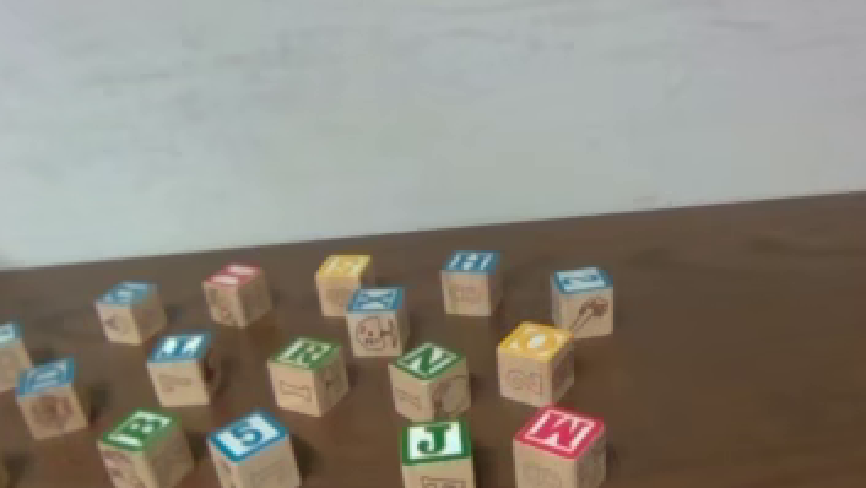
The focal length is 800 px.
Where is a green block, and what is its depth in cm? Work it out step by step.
Location: (435, 442)
Edges: (404, 445), (470, 438)
Apparent size = √((470 − 404)² + (445 − 438)²) = 66 px
True size ≈ 2.8 cm
Depth = focal length × true size ÷ apparent size = 800 × 2.8 ÷ 66 = 33.9 cm
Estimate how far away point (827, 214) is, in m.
0.55
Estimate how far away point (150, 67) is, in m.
0.56
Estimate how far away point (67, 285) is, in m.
0.61
